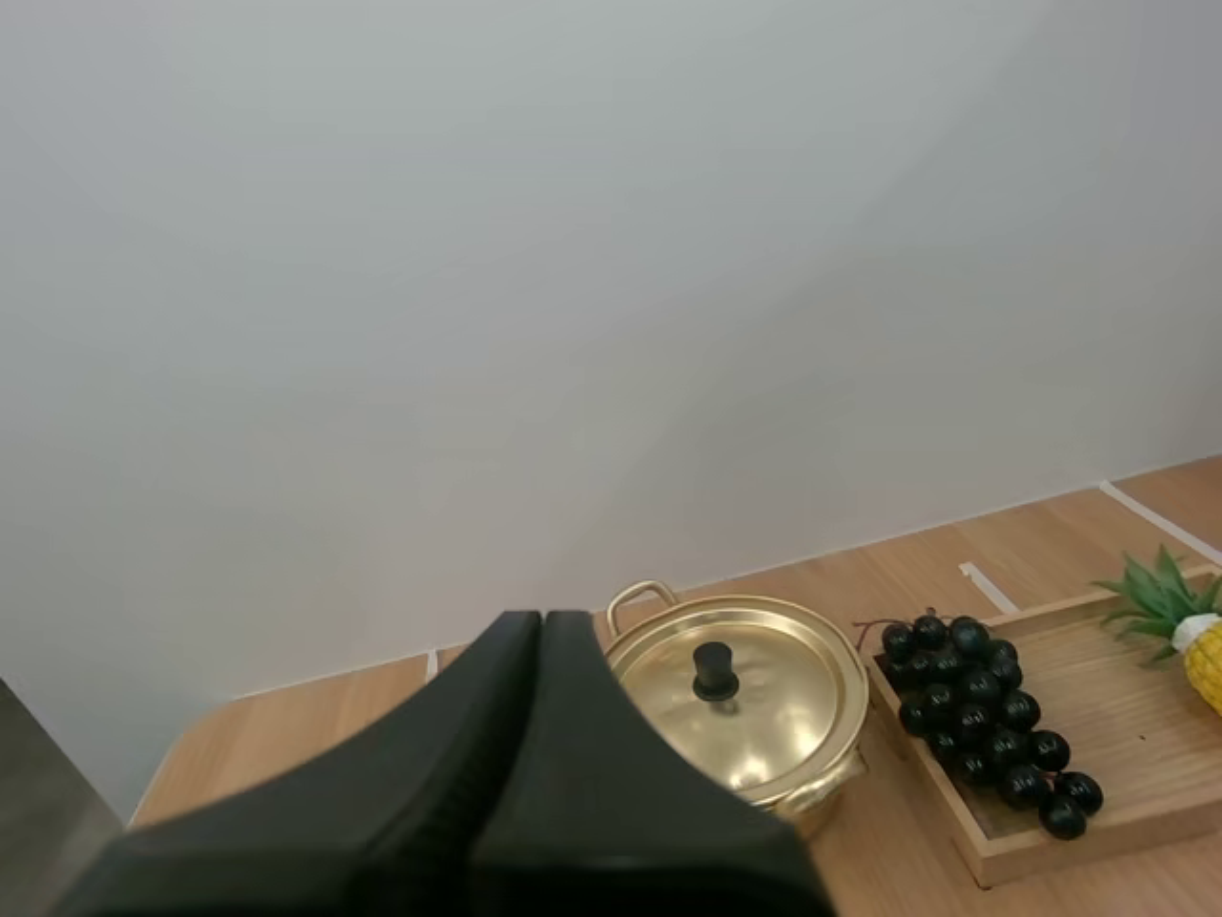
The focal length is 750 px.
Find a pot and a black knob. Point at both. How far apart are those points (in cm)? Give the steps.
Pot: pixel (753, 686), depth ≈ 43.6 cm
Black knob: pixel (715, 682), depth ≈ 42.9 cm
Gap in the image plane ≈ 2.4 cm
Depth gap = 43.6 − 42.9 = 0.7 cm
Distance = √(gap in the image plane² + depth gap²) = √(2.4² + 0.7²) = 2.5 cm
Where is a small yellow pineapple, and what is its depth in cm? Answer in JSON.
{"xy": [1173, 612], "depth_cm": 44.6}
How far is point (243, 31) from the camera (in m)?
0.43
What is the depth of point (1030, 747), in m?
0.39
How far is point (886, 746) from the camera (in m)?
0.47
